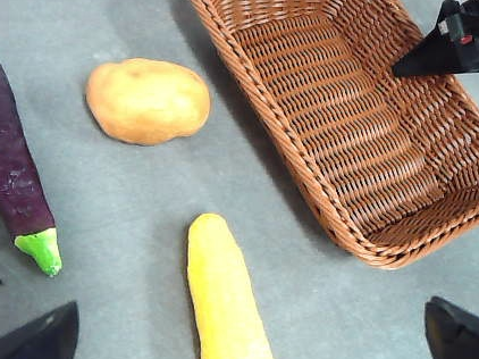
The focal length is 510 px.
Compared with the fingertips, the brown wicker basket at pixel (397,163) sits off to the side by 13.3 centimeters to the right.
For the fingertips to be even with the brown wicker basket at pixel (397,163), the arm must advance 34.7 centimeters.
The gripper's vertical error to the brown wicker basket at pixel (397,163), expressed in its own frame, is 5.2 centimeters down.
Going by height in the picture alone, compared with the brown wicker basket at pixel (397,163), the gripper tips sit lower.
